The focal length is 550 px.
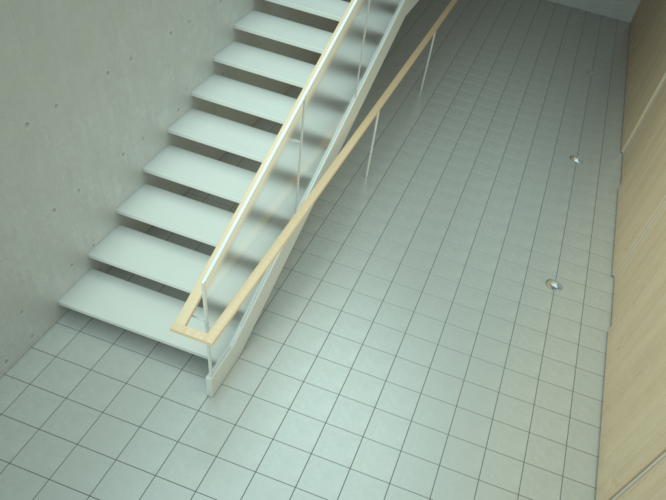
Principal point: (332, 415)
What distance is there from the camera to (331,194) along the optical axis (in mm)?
6401

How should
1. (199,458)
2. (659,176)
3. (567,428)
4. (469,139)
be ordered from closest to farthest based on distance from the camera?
(199,458), (567,428), (659,176), (469,139)

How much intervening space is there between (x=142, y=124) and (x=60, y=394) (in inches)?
100

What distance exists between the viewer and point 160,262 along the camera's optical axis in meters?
4.89

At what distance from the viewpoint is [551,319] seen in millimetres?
5583

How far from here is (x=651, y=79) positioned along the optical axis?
7.70 m

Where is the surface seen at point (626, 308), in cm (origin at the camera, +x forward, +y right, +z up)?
(528, 280, 102)

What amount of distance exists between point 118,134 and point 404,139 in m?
4.09

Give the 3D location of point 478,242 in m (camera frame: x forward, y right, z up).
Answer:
(6.21, 1.63, 1.94)

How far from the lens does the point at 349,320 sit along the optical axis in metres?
5.21

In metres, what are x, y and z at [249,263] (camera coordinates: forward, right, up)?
(4.27, -0.65, 1.17)

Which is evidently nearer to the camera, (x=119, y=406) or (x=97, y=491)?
(x=97, y=491)

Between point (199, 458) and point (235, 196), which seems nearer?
point (199, 458)

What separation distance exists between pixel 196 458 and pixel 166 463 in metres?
0.22

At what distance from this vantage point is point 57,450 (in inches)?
159

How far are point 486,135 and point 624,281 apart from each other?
3.32 metres

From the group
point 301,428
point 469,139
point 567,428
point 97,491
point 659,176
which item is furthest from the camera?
point 469,139

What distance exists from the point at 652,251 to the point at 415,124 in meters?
3.96

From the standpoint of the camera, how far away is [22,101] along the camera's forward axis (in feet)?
11.9

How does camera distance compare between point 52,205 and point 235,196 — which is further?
point 235,196

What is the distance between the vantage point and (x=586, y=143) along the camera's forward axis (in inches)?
313

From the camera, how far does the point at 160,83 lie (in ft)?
16.3

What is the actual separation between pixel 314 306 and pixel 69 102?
97.3 inches
